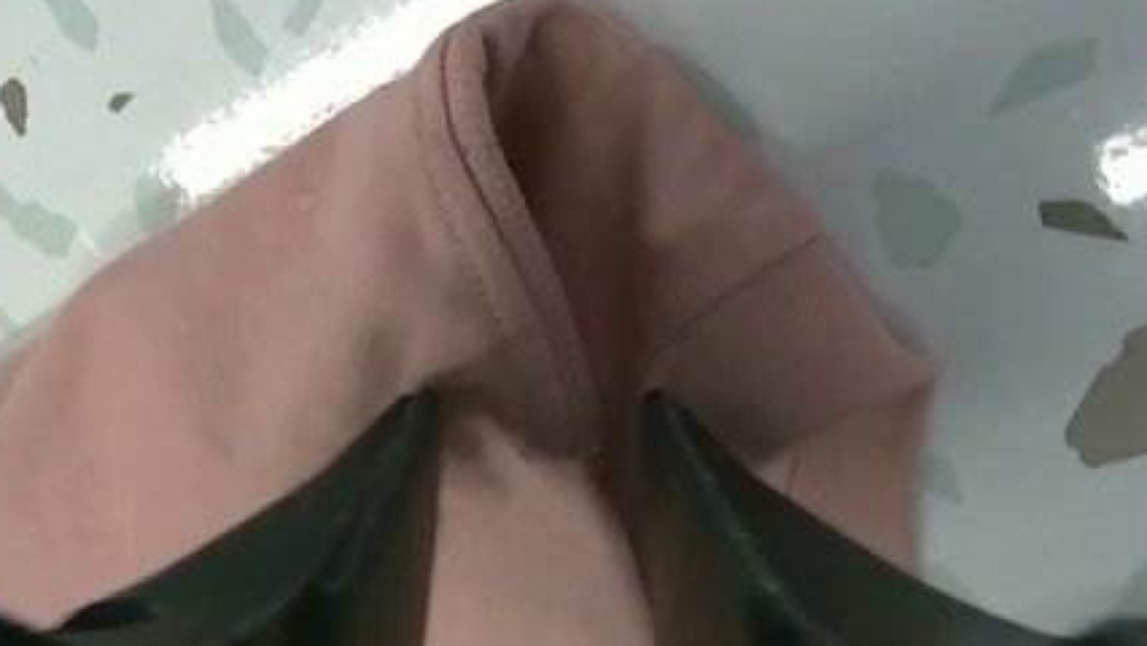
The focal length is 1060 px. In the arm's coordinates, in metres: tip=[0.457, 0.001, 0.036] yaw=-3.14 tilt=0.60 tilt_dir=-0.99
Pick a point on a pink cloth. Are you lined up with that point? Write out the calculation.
Pink cloth: at (529, 232)
Where the gripper would land if lowered vertically: (536, 418)
Offset right in the image ≈ 0.002 m
Offset up in the image ≈ 0.030 m
Image right, in the arm's axes = (cos(yaw), sin(yaw)) = (cos(-3.14), sin(-3.14)) = (-1.000, -0.002)
Image up, in the arm's axes = (-sin(yaw), cos(yaw)) = (0.002, -1.000)
Move = offset right × image right + offset up × image up = 0.002 × (-1.000, -0.002) + 0.030 × (0.002, -1.000) = (-0.002, -0.030) m
New position = tip + move = (0.457, 0.001) + (-0.002, -0.030) = (0.455, -0.029) m
Length of the move = √((-0.002)² + (-0.030)²) = 0.030 m
Lined up (within 0.02 m)? 0.030 ≥ 0.02, so no
